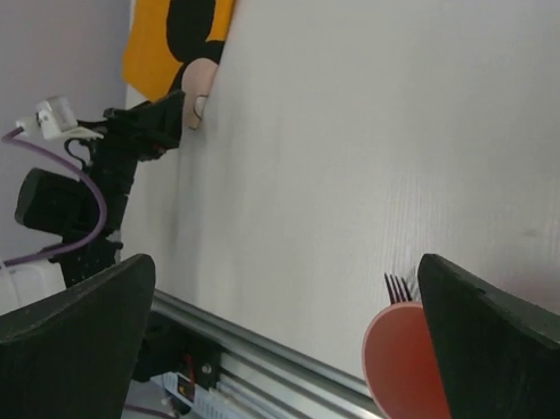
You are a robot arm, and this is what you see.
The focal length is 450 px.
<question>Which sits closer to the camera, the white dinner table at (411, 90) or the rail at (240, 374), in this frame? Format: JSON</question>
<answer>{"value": "white dinner table"}</answer>
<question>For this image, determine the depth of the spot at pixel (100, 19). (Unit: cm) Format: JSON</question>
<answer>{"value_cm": 86.0}</answer>
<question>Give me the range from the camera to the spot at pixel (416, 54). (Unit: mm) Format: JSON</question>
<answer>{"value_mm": 405}</answer>
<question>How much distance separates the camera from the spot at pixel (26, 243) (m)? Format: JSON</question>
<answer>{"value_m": 0.823}</answer>
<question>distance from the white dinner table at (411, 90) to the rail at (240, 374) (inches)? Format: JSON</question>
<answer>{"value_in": 16.6}</answer>
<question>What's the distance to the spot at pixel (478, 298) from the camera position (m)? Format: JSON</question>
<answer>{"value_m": 0.102}</answer>
